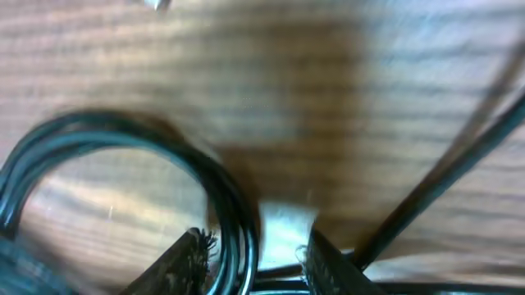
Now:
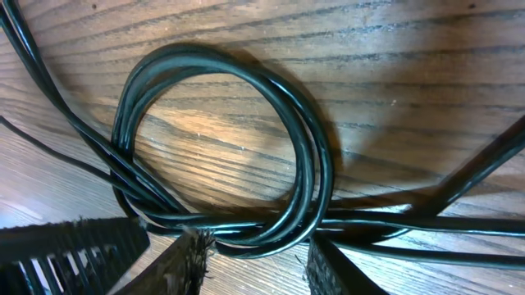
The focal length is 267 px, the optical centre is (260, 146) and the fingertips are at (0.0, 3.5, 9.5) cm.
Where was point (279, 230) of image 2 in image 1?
out of view
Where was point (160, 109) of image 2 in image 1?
[59, 181]
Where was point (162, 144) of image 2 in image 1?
[59, 221]
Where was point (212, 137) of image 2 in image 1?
[125, 217]
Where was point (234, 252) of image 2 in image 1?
out of view
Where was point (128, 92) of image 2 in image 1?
[18, 160]
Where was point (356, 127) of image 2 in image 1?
[277, 211]
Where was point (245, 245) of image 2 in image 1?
out of view
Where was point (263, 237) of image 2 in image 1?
out of view
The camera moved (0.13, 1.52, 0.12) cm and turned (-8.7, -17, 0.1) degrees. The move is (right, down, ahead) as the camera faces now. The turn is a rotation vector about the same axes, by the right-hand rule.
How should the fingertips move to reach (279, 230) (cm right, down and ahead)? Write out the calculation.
Same point in image 1: out of view, so can't triangulate
Estimated depth ≈ 11.8 cm
Right of the camera = (x − centre x) × depth / focal length = (279 − 260) × 11.8 / 267 = 0.8 cm
Down from the camera = (y − centre y) × depth / focal length = (230 − 146) × 11.8 / 267 = 3.7 cm
From the fingertips = (right, down, depth) − fingertips = (0.8, 3.7, 11.8) − (0.0, 3.5, 9.5) = (0.8, 0.2, 2.3) cm
Would the fingertips close on that exact spot? no
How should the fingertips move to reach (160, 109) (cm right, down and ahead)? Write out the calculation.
Same point in image 1: (59, 181)
Lens distortion: small
With the camera's turn undone = (59, 181) rotated by (8.7, 17, -0.1) degrees = (164, 138)
Shift in y = 138 − 109 = 29 px
Pixels from centre = 138 − 146 = -8 px
Depth = (focal length × move down − pixels from centre × move ahead) / shift = (267 × 1.52 − (-8) × 0.12) / 29 = (405.84 − (-0.96)) / 29 = 406.8 / 29 = 14.0 cm
Right of the camera = (x − centre x) × depth / focal length = (160 − 260) × 14.0 / 267 = -5.2 cm
Down from the camera = (y − centre y) × depth / focal length = (109 − 146) × 14.0 / 267 = -1.9 cm
From the fingertips = (right, down, depth) − fingertips = (-5.2, -1.9, 14.0) − (0.0, 3.5, 9.5) = (-5.2, -5.4, 4.5) cm
Would the fingertips close on that exact spot? no
